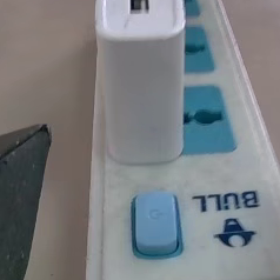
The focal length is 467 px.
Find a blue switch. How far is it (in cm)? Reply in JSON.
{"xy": [154, 223], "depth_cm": 11.9}
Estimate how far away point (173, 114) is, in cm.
13.2
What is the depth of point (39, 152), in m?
0.097
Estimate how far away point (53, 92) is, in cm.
21.0
